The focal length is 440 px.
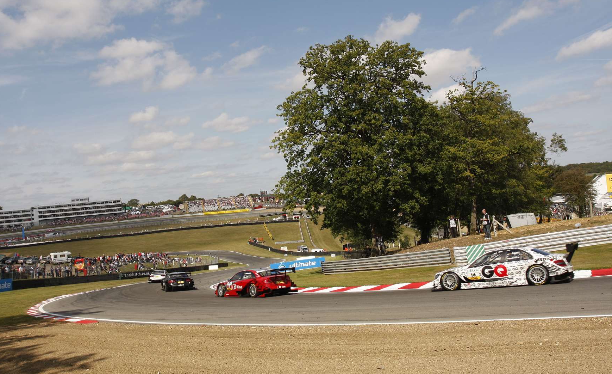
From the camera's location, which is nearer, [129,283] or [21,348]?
[21,348]

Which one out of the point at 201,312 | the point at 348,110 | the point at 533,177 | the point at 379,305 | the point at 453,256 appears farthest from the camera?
the point at 533,177

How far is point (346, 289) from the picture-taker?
61.4 ft

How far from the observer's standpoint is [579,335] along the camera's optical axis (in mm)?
7463

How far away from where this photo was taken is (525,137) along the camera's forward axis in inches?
1825

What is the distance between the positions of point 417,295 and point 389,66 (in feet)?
77.5

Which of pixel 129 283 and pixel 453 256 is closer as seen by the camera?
pixel 453 256

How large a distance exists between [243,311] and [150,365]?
6447 mm

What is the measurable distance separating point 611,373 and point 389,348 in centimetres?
324

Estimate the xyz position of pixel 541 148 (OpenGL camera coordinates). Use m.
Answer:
(27.14, 4.39, -51.22)

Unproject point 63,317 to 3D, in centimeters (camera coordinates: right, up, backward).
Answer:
(-884, -475, -1614)

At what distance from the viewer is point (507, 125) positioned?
141ft

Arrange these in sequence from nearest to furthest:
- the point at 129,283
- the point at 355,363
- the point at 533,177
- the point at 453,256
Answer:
the point at 355,363, the point at 453,256, the point at 129,283, the point at 533,177

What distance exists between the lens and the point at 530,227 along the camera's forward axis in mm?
27659

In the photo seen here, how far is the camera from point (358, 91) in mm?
32416

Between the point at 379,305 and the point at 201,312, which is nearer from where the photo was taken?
the point at 379,305

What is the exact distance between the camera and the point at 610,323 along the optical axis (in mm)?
7977

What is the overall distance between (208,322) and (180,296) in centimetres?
1056

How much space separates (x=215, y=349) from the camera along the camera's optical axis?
347 inches

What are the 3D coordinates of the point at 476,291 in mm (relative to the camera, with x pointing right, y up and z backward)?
(5271, -3211, -13692)

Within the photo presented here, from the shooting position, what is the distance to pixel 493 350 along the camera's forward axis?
7074 mm

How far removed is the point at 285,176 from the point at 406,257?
13311 millimetres

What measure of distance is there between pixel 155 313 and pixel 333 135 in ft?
65.3
